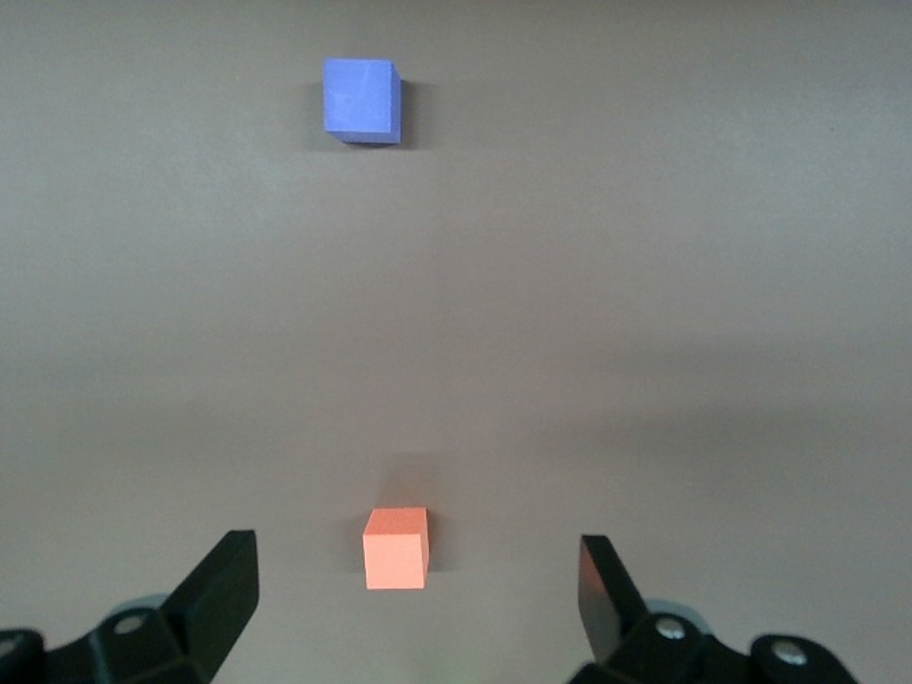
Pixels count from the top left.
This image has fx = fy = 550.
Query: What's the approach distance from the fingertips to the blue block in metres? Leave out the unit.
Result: 0.347
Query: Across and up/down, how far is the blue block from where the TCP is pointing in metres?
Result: 0.071 left / 0.244 up
